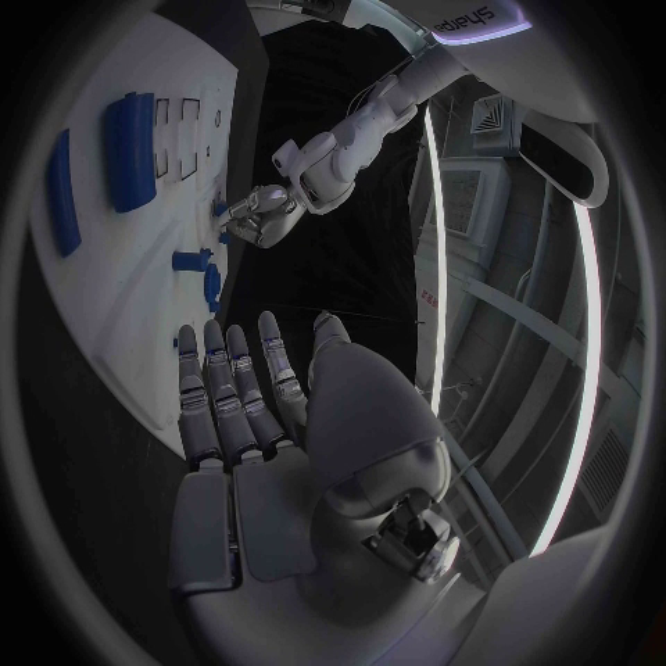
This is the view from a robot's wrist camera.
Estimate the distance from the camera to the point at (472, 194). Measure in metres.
1.73 metres
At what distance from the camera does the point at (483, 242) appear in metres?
1.67 metres
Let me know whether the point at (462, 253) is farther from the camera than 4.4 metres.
no
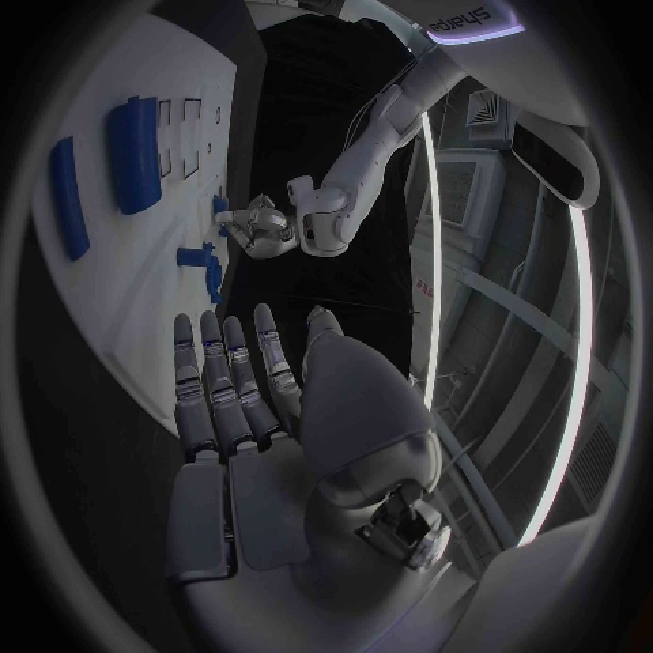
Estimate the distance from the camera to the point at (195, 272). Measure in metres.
0.21 metres
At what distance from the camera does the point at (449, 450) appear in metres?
1.95 metres
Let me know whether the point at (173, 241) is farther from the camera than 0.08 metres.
yes
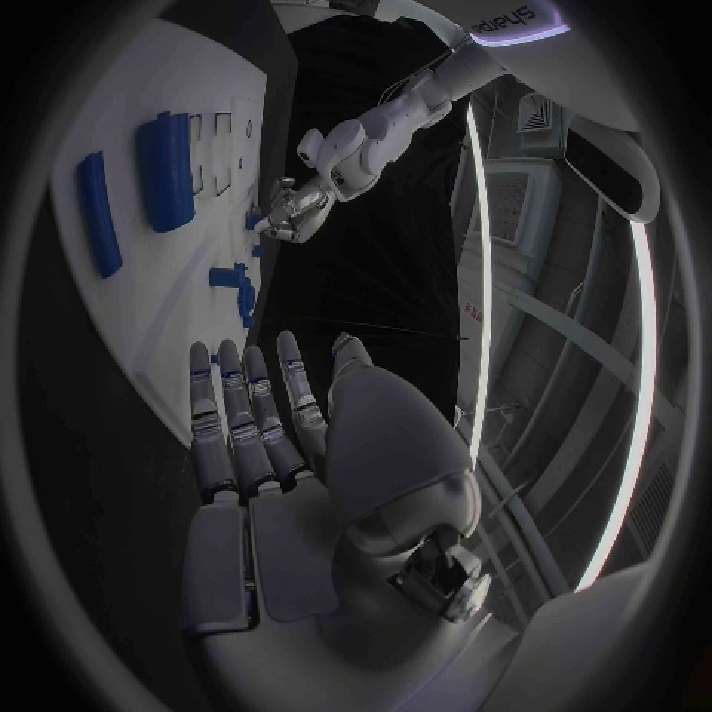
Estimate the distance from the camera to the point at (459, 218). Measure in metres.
2.48 metres
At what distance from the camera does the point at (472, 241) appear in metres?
2.44 metres
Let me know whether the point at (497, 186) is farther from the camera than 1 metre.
yes
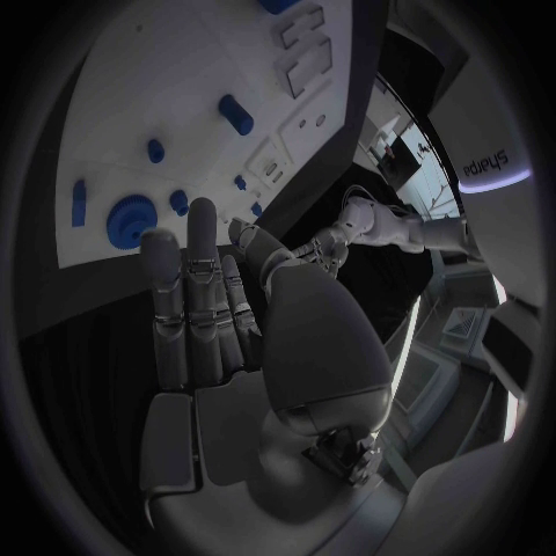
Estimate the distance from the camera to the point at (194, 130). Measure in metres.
0.10 metres
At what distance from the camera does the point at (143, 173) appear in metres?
0.09 metres
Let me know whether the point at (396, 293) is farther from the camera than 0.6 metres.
yes
